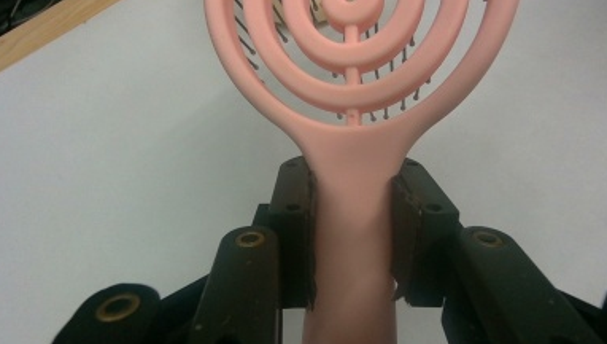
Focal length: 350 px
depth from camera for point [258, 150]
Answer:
222 millimeters
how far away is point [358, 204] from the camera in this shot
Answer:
90 millimeters
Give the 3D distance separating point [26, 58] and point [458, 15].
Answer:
375 millimeters
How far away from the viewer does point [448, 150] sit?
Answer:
196 millimeters
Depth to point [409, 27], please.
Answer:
82 millimeters
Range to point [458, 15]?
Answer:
80 millimeters
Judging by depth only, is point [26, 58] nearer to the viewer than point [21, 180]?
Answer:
no
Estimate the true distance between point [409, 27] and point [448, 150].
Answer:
131 millimeters
